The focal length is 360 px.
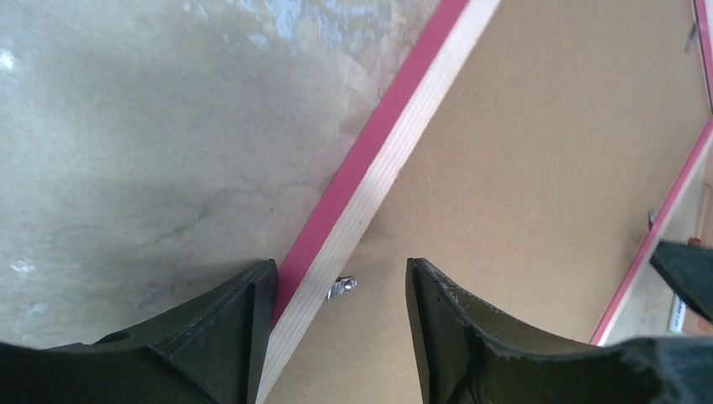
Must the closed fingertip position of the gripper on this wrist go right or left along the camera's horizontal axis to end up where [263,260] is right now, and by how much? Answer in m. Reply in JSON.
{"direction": "left", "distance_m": 0.031}

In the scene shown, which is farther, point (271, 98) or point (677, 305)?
point (677, 305)

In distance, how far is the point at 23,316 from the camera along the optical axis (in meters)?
0.112

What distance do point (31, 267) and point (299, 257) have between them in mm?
86

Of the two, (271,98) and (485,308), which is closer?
(485,308)

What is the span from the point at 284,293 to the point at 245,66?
89 mm

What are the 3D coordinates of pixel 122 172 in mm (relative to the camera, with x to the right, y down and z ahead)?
(-77, -11, 115)

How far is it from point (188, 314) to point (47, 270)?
0.202 feet

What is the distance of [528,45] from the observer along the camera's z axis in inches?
7.70

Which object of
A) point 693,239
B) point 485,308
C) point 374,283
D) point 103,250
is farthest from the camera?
point 693,239

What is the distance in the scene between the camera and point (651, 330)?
47.4 centimetres

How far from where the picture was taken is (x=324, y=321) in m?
0.169

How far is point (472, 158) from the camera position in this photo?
0.639 feet

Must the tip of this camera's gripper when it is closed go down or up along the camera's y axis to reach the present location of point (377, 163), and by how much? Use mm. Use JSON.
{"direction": "up", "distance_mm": 43}

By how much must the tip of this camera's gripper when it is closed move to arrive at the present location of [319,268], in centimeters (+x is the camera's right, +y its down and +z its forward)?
(-1.0, 0.1, 0.4)

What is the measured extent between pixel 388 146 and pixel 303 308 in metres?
0.078

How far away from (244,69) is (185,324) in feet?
0.287

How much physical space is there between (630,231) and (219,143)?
0.383 m

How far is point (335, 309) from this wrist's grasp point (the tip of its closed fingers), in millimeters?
34

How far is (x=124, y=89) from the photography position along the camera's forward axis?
110 mm

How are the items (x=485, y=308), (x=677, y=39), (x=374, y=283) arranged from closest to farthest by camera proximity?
(x=485, y=308) < (x=374, y=283) < (x=677, y=39)

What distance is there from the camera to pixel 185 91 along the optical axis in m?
0.118

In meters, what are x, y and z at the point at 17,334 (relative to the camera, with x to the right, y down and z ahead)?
(-0.108, 0.040, 0.112)

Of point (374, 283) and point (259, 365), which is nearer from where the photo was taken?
point (259, 365)

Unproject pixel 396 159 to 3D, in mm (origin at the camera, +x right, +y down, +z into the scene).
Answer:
(15, -20, 161)

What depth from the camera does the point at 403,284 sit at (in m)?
0.191

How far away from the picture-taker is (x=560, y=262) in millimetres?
283
